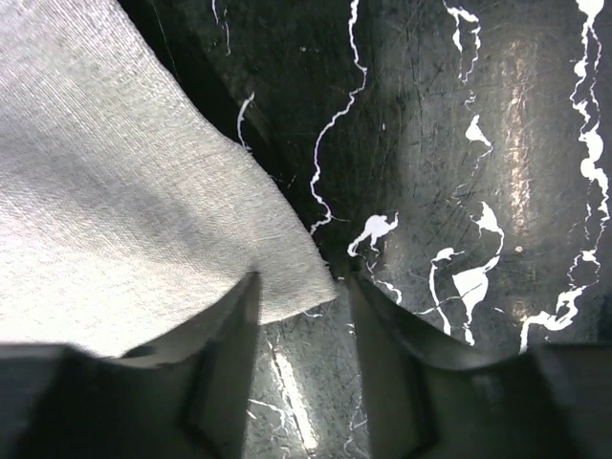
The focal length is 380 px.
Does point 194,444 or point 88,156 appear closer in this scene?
point 194,444

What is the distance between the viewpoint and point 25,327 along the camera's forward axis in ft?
0.526

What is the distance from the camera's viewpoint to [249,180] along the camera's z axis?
0.129 metres

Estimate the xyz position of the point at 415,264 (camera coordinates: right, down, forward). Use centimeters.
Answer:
(4.2, 1.2, 14.8)

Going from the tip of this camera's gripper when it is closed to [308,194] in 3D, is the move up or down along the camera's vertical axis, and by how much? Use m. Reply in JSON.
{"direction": "up", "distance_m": 0.033}

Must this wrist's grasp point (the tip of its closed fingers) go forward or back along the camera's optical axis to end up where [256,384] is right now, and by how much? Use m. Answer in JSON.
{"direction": "forward", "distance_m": 0.030}

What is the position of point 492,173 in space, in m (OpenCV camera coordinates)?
(0.065, -0.021, 0.131)

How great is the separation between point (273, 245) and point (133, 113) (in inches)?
2.53

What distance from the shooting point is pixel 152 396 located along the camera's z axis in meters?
0.049

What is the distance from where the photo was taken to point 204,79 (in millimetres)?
119

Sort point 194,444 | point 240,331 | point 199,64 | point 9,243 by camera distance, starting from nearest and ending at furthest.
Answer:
point 194,444 < point 240,331 < point 199,64 < point 9,243

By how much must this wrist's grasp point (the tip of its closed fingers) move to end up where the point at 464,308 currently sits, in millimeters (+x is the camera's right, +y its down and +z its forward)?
(67, 12, 8)

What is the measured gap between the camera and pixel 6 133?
12.1cm

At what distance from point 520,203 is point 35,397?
0.147 m

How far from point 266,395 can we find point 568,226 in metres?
0.150

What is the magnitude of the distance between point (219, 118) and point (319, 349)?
0.106 metres

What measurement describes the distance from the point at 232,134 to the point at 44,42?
0.060 m

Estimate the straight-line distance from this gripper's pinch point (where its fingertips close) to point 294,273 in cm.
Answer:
0.7

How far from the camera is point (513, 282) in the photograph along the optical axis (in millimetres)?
151

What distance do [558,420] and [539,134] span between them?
121 millimetres

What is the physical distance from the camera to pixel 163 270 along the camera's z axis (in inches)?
5.66

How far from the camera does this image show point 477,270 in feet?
0.488

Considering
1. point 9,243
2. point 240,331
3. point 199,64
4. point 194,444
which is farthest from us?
point 9,243

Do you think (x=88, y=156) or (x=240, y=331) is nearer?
(x=240, y=331)

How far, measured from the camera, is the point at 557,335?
16.3 centimetres

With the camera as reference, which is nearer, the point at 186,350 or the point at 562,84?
the point at 186,350

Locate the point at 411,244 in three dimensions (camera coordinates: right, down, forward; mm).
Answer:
(39, 4, 144)
